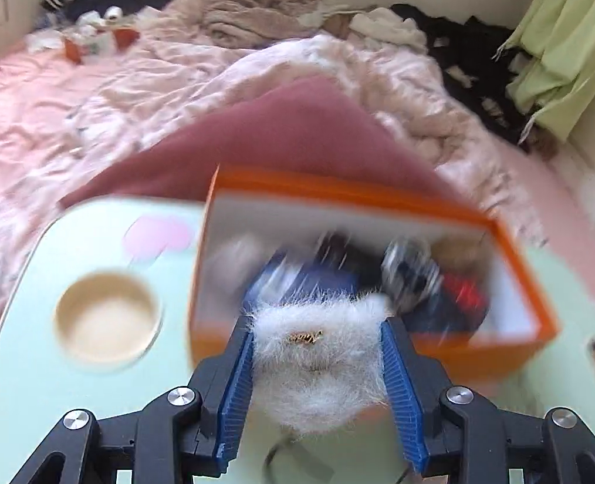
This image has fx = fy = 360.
- the orange box at 524,289 camera depth: 240 millimetres
- farther object (the point at 259,134 | the point at 66,155): the point at 66,155
- est. distance the orange box at 524,289 to the point at 66,155: 669 millimetres
- more remote of the point at 193,248 and the point at 568,134: the point at 568,134
- distance from camera to the point at 164,434: 62 millimetres
- the point at 546,281 or the point at 394,478 farther away: the point at 546,281
- the point at 259,134 distance from the point at 193,248: 130 millimetres
- range the point at 164,434 to the point at 546,281: 415 millimetres
